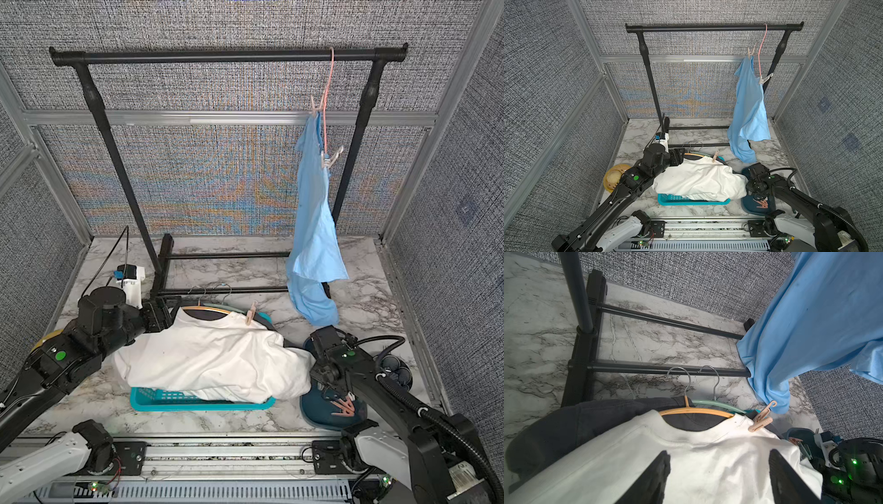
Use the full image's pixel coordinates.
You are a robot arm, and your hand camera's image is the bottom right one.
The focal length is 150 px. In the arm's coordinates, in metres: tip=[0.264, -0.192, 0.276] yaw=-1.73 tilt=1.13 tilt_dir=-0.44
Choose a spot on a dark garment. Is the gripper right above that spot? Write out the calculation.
Dark garment: pixel (565, 426)
Spot straight below the gripper: (646, 472)
Error right in the picture ≈ -0.114 m
Error up in the picture ≈ 0.036 m
Picture right, in the arm's axes = (cos(yaw), sin(yaw)) = (cos(-1.73), sin(-1.73)) = (-0.159, -0.987)
Picture up, in the arm's axes = (-sin(yaw), cos(yaw)) = (0.987, -0.159)
Move = error right * picture right + error up * picture up = -0.114 * (-0.159, -0.987) + 0.036 * (0.987, -0.159) = (0.054, 0.107) m
Goal = tip + move = (0.264, -0.192) + (0.054, 0.107) = (0.318, -0.085) m
Distance to move = sqrt(0.054^2 + 0.107^2) = 0.120 m
Lined up (within 0.02 m)? 0.120 >= 0.02, so no
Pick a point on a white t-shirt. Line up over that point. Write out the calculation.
White t-shirt: pixel (705, 468)
Spot straight below the gripper: (646, 472)
Error right in the picture ≈ 0.062 m
Error up in the picture ≈ 0.002 m
Picture right, in the arm's axes = (cos(yaw), sin(yaw)) = (cos(-1.73), sin(-1.73)) = (-0.159, -0.987)
Picture up, in the arm's axes = (-sin(yaw), cos(yaw)) = (0.987, -0.159)
Move = error right * picture right + error up * picture up = 0.062 * (-0.159, -0.987) + 0.002 * (0.987, -0.159) = (-0.008, -0.062) m
Goal = tip + move = (0.264, -0.192) + (-0.008, -0.062) = (0.256, -0.254) m
Distance to move = sqrt((-0.008)^2 + (-0.062)^2) = 0.063 m
Lined up already (within 0.02 m)? 0.063 >= 0.02, so no
